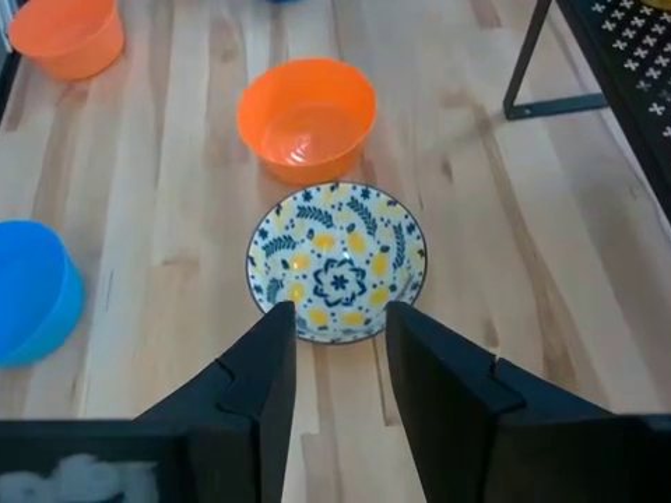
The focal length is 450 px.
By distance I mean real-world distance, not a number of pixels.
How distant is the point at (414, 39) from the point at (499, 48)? about 8.4 centimeters
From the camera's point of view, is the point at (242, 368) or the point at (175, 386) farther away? the point at (175, 386)
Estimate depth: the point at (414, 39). about 46.9 centimeters
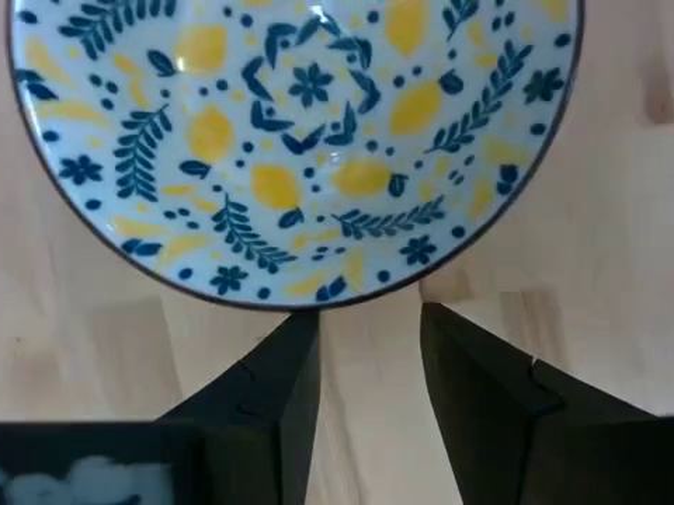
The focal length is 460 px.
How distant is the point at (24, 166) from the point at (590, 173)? about 18.9 centimeters
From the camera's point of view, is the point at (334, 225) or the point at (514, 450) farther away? the point at (334, 225)
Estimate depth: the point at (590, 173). about 14.4 centimeters
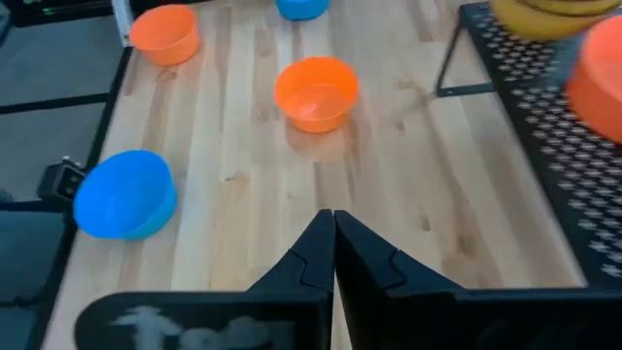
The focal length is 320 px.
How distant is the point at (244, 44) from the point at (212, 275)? about 39.9 centimeters
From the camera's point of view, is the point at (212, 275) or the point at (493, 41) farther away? the point at (212, 275)
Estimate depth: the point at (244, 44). about 56.2 centimeters
